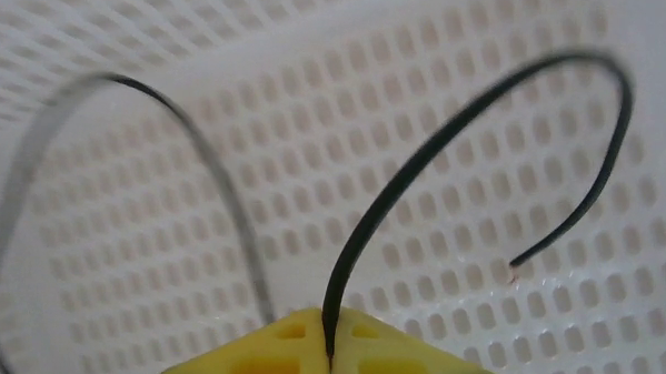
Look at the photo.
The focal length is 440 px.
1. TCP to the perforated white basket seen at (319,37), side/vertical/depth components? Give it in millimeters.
left: 4, up: 44, forward: 108
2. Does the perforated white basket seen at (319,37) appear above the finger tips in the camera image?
yes
